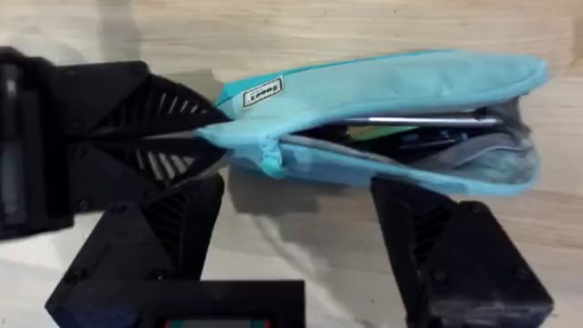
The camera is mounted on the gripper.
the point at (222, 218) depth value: 31 centimetres
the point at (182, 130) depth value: 22 centimetres
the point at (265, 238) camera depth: 31 centimetres
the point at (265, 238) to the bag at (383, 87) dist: 18 centimetres
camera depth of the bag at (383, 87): 19 centimetres
